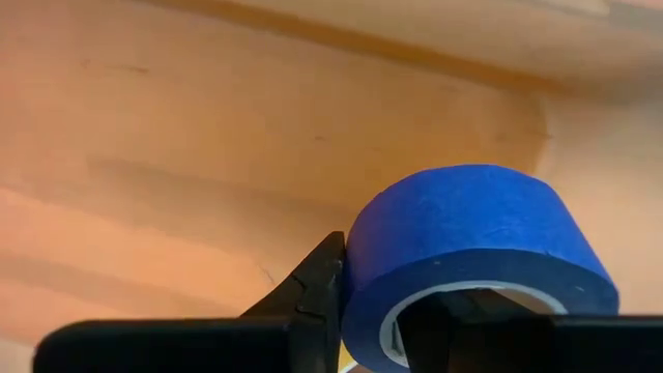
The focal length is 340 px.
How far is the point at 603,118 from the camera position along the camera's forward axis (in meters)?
0.122

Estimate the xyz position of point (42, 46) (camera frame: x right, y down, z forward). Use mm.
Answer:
(-117, -56, 132)

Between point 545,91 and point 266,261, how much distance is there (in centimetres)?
12.5

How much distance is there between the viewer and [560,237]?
0.067 meters

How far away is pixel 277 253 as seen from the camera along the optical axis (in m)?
0.144

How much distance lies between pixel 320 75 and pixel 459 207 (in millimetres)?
79

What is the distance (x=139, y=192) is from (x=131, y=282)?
0.044 metres

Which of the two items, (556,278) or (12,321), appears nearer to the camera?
(556,278)

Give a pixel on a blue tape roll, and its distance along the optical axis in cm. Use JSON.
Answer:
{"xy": [471, 238], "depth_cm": 6.3}

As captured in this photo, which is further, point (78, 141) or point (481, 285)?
point (78, 141)

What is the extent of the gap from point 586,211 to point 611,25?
0.067 m

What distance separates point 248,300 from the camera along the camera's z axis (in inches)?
5.89

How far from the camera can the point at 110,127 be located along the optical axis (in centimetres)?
13.8

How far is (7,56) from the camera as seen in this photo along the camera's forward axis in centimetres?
13.4

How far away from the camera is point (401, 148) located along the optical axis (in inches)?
5.09

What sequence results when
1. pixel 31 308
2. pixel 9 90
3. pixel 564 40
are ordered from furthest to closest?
1. pixel 31 308
2. pixel 9 90
3. pixel 564 40

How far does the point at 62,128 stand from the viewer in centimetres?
14.0

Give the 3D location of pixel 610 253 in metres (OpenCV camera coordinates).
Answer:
(0.108, 0.026, 0.131)
